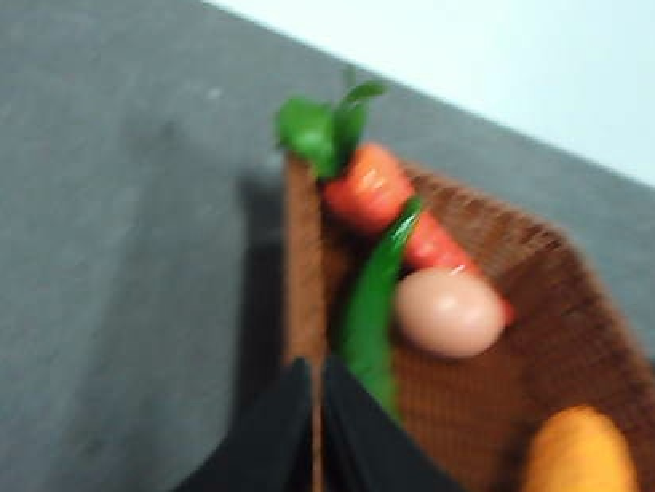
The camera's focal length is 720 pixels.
(1) How much distance separates the camera from the orange-yellow corn at x=580, y=491? Report lengths in cm. Answer in a sentence.
Solution: The orange-yellow corn at x=580, y=491 has a depth from the camera of 28.9 centimetres.
(2) How much distance separates the camera from point x=270, y=411? Report lengths in cm. Answer in a sentence.
Solution: Point x=270, y=411 has a depth from the camera of 10.2 centimetres.
(3) How much distance separates the camera from point x=619, y=53? Report lengths in cm. Answer in a sentence.
Solution: Point x=619, y=53 has a depth from the camera of 79.4 centimetres.
(4) How much distance separates the camera from the green pod at x=369, y=299? Report lengths in cm. Answer in a sentence.
Solution: The green pod at x=369, y=299 has a depth from the camera of 35.5 centimetres.
